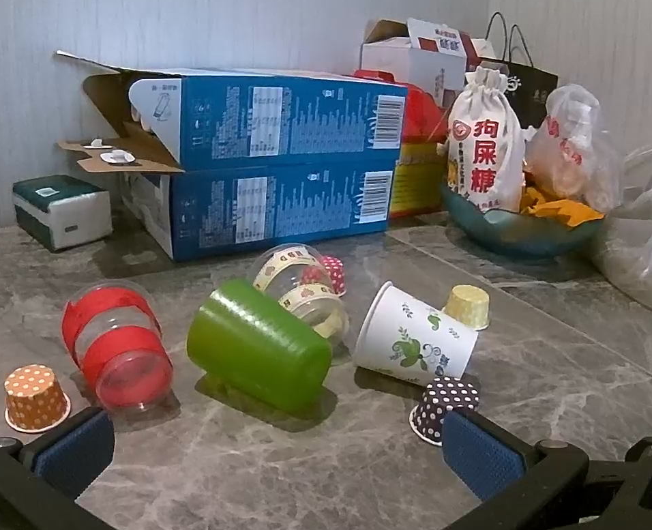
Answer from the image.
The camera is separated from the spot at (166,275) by 20.2 inches.
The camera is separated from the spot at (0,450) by 3.2 inches.
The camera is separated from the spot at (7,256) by 20.6 inches.
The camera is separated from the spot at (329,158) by 23.6 inches.
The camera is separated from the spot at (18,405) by 10.8 inches.
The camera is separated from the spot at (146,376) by 12.2 inches.
